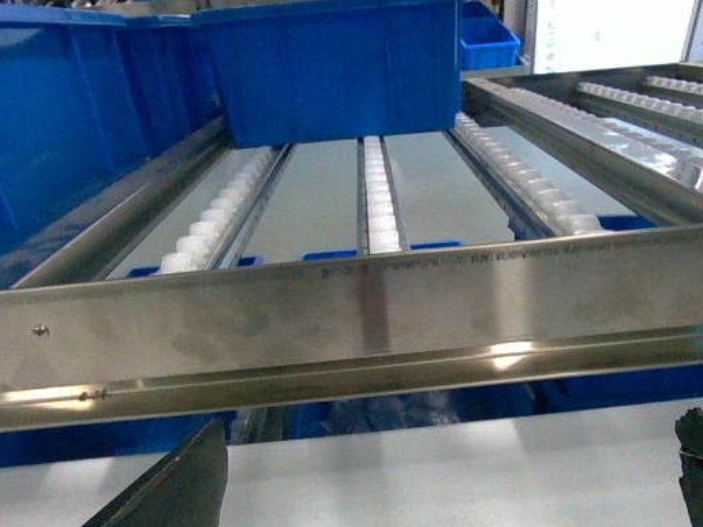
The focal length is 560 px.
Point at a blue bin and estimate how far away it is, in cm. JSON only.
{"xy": [403, 85], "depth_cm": 74.3}
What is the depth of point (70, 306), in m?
0.302
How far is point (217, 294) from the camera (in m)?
0.302
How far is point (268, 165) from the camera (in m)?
0.704
